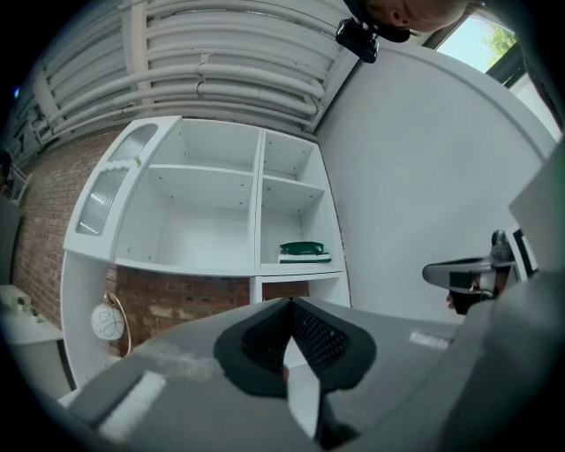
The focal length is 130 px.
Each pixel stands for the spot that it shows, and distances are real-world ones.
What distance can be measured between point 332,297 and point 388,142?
0.796 meters

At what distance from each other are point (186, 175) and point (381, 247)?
0.881 metres

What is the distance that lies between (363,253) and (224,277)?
0.720 metres

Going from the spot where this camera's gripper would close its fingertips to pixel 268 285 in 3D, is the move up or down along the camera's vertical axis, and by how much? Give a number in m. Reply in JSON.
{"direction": "down", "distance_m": 0.211}

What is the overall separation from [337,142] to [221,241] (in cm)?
108.8

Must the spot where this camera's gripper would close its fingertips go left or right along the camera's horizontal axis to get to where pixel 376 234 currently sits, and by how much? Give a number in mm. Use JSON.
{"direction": "right", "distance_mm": 463}

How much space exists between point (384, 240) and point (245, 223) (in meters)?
0.672

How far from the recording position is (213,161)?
0.647m

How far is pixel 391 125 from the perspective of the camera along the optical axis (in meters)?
0.489

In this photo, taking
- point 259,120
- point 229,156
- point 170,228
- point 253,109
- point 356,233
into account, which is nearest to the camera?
point 170,228

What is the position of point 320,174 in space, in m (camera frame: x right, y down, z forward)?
(0.154, -0.241, 0.562)

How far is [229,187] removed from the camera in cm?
46.3

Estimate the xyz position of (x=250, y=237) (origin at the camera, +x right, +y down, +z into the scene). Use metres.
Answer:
(-0.095, 0.024, 0.355)

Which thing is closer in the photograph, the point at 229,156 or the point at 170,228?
the point at 170,228

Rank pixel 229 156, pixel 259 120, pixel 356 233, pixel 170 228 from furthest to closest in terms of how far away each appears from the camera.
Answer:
pixel 259 120
pixel 356 233
pixel 229 156
pixel 170 228

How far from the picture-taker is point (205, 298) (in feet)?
1.559

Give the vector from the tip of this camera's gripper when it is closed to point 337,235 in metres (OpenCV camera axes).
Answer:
(0.176, -0.029, 0.342)

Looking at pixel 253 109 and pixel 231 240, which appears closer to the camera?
pixel 231 240

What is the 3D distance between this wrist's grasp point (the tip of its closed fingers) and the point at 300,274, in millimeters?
261

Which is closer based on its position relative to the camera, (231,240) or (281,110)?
(231,240)

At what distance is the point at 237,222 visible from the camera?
0.583 metres

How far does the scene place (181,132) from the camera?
1.496 feet

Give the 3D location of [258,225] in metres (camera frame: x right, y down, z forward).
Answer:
(-0.076, -0.008, 0.366)

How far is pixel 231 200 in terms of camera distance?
538 millimetres

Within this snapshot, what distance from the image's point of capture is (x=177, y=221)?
492mm

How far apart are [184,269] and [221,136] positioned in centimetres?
60.8

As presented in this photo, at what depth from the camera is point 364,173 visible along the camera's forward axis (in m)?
0.697
